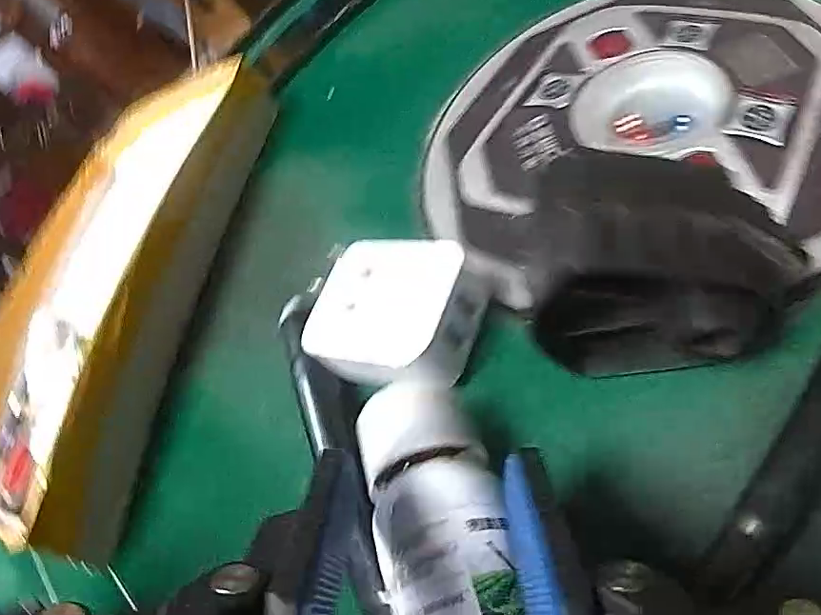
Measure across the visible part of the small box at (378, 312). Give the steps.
Real size ≈ 5.2 cm
Edge pixels: (310, 312), (483, 312)
Size in pixels = 483 − 310 = 173 px
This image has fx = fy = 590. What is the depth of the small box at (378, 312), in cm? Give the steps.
Distance = focal length × real size / size in pixels = 590 × 5.2 / 173 = 17.7 cm
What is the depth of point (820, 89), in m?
0.16
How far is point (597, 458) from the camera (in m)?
0.14
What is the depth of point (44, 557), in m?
0.23
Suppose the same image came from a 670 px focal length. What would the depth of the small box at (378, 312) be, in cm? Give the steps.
Distance = focal length × real size / size in pixels = 670 × 5.2 / 173 = 20.1 cm
